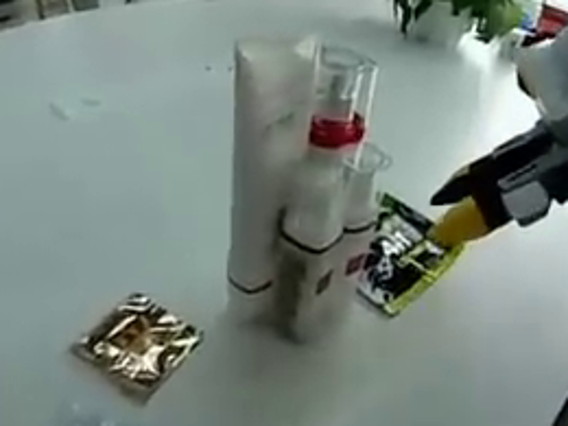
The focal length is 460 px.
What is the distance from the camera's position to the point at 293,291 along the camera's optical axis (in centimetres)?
26.4

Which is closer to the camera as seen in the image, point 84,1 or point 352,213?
point 352,213

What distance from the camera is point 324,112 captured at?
25.7 centimetres

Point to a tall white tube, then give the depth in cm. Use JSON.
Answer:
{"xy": [265, 160], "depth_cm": 22.5}

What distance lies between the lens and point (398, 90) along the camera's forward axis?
0.706m

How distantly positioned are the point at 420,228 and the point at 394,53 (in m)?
0.607

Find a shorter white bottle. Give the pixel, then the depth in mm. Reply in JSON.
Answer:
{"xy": [309, 258], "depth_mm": 246}

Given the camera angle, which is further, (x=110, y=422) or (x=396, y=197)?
(x=396, y=197)

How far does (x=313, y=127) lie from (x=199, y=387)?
16.5 cm

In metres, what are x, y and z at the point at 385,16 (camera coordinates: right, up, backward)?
(0.302, 0.574, -1.237)

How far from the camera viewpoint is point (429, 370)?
0.285 meters

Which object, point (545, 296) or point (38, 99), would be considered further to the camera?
point (38, 99)

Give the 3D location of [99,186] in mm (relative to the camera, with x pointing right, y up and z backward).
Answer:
(-170, 27, -404)

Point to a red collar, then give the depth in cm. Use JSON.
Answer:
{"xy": [335, 127], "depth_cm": 25.8}

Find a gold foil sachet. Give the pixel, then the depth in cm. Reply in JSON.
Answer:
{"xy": [138, 341], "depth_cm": 27.5}

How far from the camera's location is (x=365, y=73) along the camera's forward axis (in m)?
0.250

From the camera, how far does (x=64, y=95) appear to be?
0.571 meters

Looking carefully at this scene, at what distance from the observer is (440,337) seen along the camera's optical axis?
30.9cm

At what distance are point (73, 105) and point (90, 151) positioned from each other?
135 mm

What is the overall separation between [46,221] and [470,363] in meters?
0.354

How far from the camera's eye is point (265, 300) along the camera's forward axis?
0.928 ft
